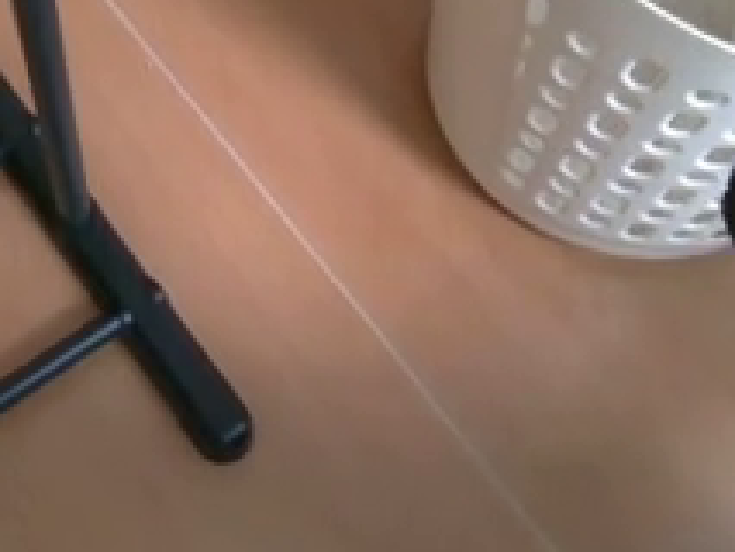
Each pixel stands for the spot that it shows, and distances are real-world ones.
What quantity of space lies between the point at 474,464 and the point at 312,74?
345mm

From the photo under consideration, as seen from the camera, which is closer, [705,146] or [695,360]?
[705,146]

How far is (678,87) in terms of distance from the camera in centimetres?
64.8

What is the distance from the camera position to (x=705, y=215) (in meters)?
0.82

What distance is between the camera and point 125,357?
2.724ft

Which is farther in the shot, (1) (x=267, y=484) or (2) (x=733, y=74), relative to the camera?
(1) (x=267, y=484)

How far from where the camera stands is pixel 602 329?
2.947ft

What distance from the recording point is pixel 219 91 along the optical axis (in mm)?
926

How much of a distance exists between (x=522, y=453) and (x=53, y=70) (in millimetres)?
441

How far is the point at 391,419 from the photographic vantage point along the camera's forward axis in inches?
33.30

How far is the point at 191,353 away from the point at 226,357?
4.2cm

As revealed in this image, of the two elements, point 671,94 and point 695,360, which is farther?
point 695,360

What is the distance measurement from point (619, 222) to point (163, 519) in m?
0.39

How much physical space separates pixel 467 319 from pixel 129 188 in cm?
28.3

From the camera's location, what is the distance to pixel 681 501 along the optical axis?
85.6 centimetres

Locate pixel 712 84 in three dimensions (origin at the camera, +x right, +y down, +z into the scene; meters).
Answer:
(0.186, -0.105, 0.634)

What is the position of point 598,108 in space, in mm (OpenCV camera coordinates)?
(139, -103, 701)

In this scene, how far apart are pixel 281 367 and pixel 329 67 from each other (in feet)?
0.87

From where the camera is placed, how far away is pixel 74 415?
0.81m

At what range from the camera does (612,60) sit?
64.8cm

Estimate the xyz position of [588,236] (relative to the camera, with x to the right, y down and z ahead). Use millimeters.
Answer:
(165, -31, 882)
